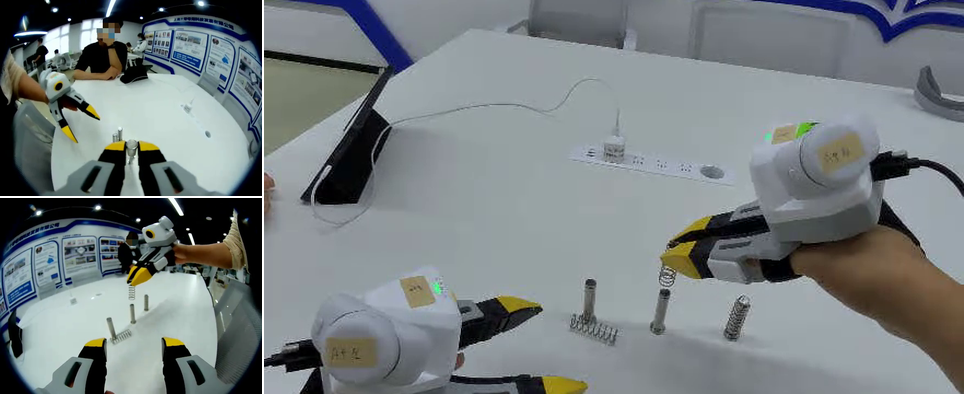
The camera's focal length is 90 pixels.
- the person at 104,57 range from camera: 24.1 inches
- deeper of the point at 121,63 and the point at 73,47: the point at 73,47
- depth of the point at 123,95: 16.8 inches
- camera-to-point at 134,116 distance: 12.7 inches
